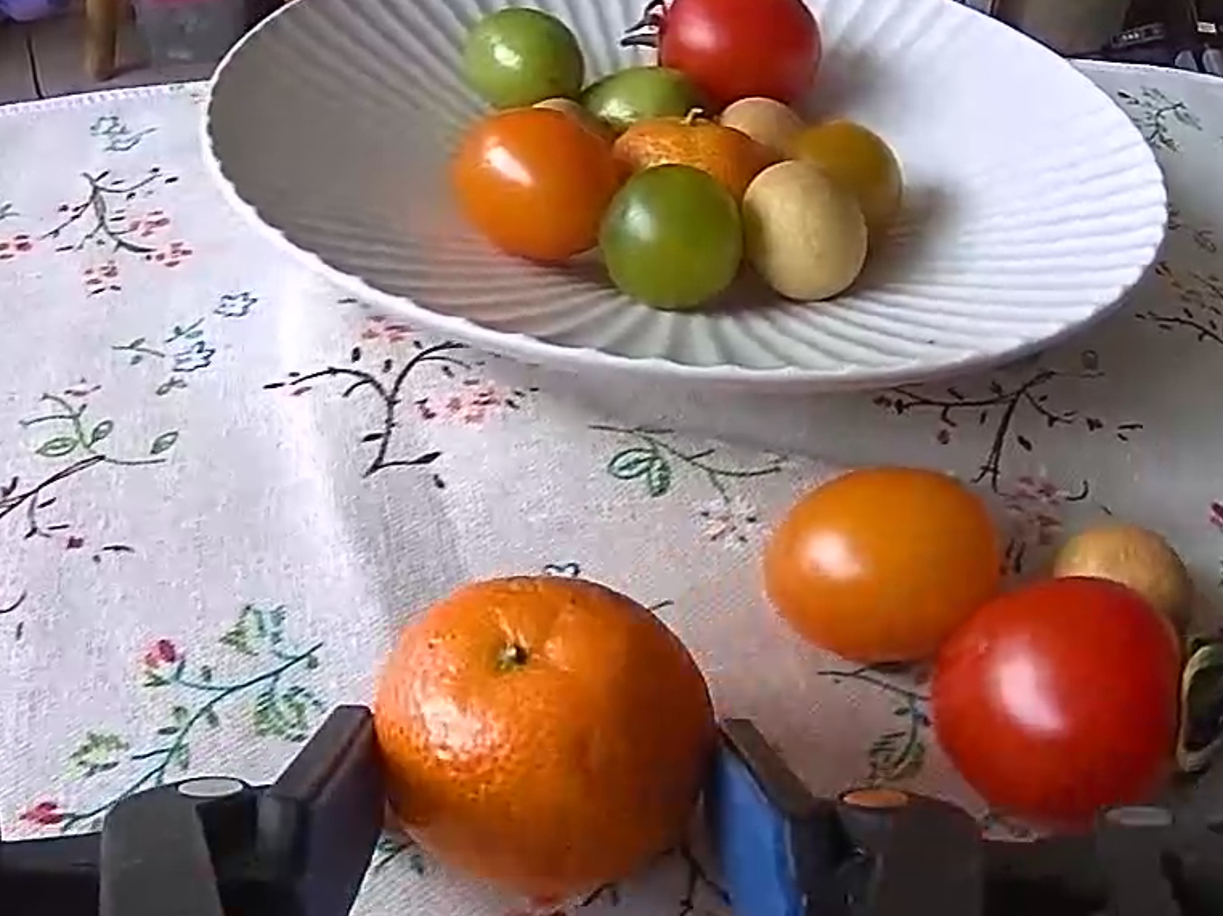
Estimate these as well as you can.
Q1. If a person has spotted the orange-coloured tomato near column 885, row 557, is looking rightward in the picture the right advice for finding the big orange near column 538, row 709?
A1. no

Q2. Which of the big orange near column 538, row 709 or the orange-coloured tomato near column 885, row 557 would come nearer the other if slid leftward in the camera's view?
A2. the orange-coloured tomato

